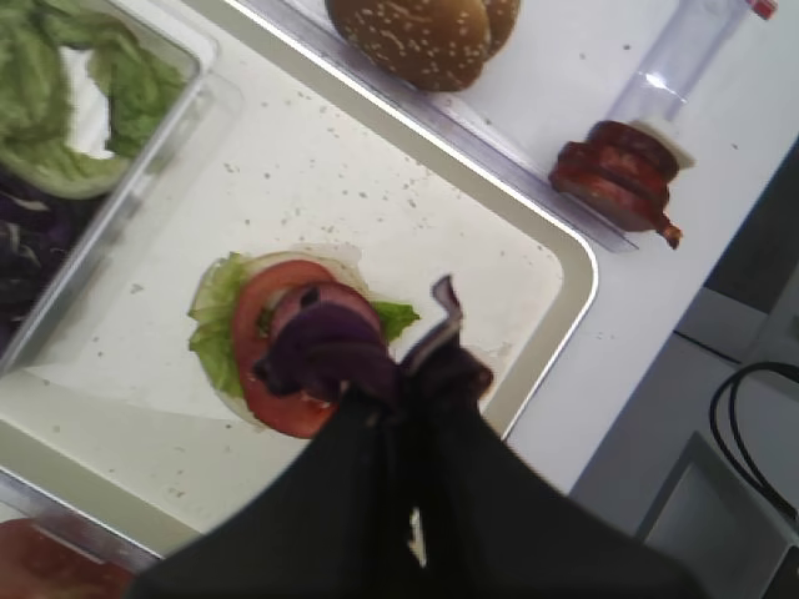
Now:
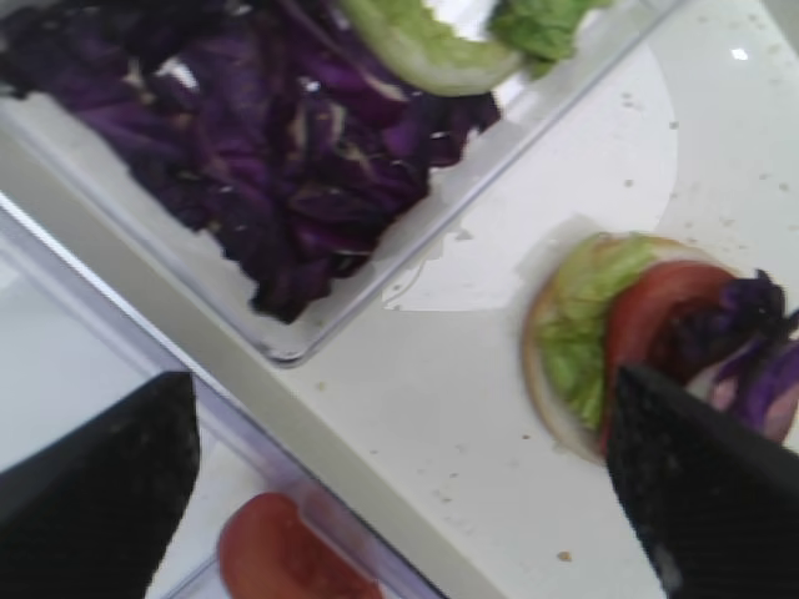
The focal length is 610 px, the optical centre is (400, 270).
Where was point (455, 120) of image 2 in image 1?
[96, 211]
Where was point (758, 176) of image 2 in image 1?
[341, 196]
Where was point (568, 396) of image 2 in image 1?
[216, 379]
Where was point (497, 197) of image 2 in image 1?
[154, 255]
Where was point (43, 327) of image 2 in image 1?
out of view
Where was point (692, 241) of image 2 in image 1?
[308, 248]
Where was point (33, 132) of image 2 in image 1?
out of view
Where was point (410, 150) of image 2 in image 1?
[67, 239]
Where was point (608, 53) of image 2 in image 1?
[202, 143]
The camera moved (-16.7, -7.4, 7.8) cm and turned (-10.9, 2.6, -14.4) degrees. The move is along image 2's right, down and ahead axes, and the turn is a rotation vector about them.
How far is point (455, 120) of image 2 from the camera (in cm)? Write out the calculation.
Match in image 1: (96, 211)
Lens distortion: small
With the camera's turn undone = (96, 211) rotated by (10.9, -2.6, 14.4) degrees = (86, 4)
Shift in x = 86 − 455 = -369 px
Pixels from centre = 86 − 400 = -314 px
Depth = (focal length × move right − pixels from centre × move ahead) ÷ shift = (610 × (-16.7) − (-314) × 7.8) ÷ (-369) = (-10187 − (-2449.2)) ÷ (-369) = -7737.8 ÷ (-369) = 21.0 cm
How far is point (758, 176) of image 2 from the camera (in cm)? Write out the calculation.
Match in image 1: (341, 196)
Lens distortion: small
With the camera's turn undone = (341, 196) rotated by (10.9, -2.6, 14.4) degrees = (346, 58)
Shift in x = 346 − 758 = -412 px
Pixels from centre = 346 − 400 = -54 px
Depth = (focal length × move right − pixels from centre × move ahead) ÷ shift = (610 × (-16.7) − (-54) × 7.8) ÷ (-412) = (-10187 − (-421.2)) ÷ (-412) = -9765.8 ÷ (-412) = 23.7 cm
